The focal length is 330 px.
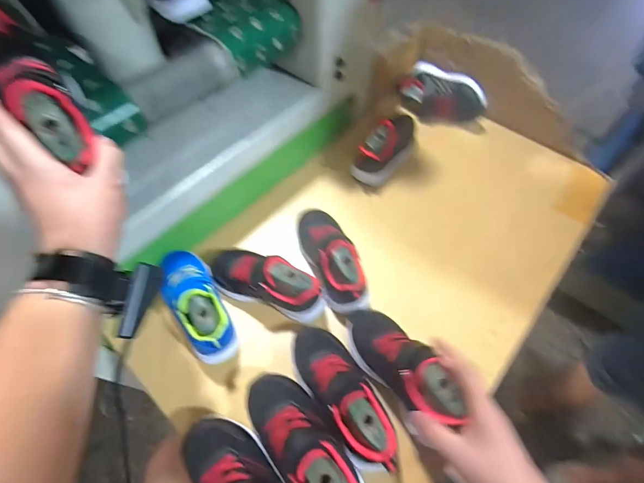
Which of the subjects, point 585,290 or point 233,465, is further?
point 585,290

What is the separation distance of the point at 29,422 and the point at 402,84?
78.6 centimetres

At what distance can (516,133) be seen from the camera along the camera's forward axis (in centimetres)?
67.3

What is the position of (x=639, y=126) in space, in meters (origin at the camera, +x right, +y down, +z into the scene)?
(0.926, -0.335, 0.967)

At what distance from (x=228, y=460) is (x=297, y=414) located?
8.6 cm

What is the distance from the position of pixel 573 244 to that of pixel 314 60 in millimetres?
526

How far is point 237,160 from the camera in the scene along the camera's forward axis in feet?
1.623

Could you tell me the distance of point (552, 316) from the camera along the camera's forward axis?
46.81 inches

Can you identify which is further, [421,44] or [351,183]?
[421,44]

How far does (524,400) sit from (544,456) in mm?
172

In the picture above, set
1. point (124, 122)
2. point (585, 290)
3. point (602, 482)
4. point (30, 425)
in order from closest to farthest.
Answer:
1. point (30, 425)
2. point (124, 122)
3. point (602, 482)
4. point (585, 290)

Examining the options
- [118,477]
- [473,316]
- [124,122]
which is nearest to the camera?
[124,122]

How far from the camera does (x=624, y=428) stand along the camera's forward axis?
100.9 centimetres

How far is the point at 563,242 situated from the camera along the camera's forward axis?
55.5cm

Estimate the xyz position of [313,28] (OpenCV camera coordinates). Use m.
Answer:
(-0.013, -0.322, 0.494)

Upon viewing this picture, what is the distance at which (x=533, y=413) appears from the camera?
114.3 centimetres

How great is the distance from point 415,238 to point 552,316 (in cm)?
94.1

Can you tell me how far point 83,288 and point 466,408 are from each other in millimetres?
374

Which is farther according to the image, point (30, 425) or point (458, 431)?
point (458, 431)

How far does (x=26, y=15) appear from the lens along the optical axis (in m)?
0.374

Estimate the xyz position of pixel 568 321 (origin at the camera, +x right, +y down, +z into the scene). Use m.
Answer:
(0.901, 0.291, 1.212)

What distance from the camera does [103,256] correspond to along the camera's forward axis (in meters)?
0.276

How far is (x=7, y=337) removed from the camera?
21.5 cm
